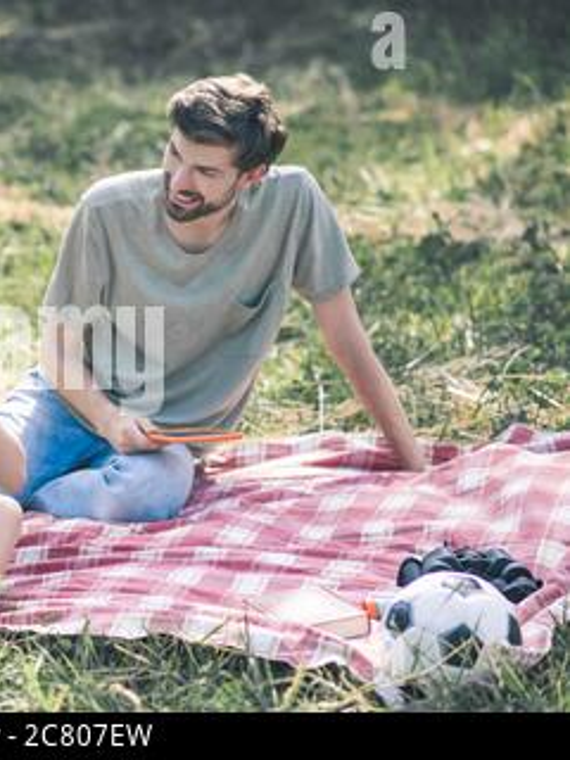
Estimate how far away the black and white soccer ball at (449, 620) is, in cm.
621.1
